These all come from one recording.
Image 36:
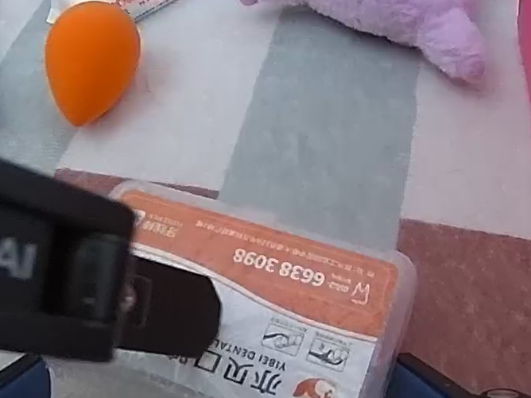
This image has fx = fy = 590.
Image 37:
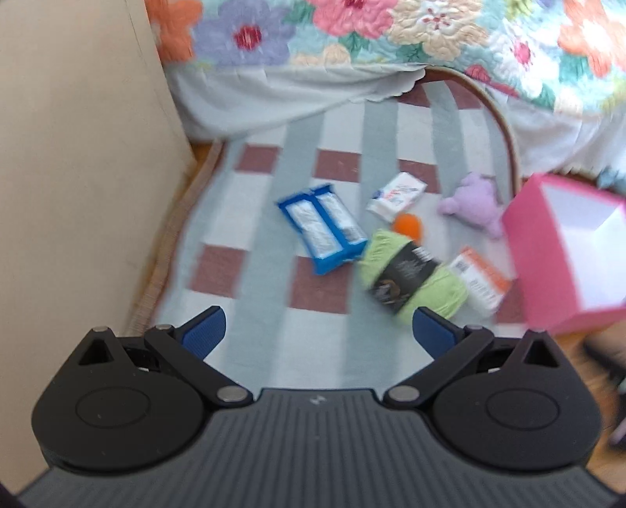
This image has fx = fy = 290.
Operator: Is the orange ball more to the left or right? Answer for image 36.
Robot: left
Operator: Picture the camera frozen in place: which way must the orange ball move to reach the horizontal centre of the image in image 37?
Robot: left
